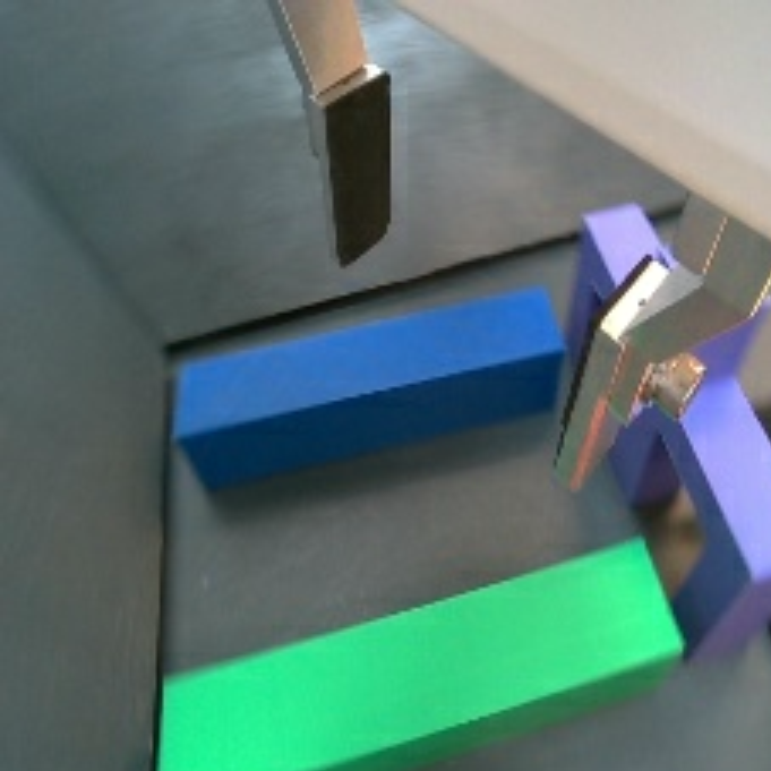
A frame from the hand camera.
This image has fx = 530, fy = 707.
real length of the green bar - 8 inches
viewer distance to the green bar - 8 inches
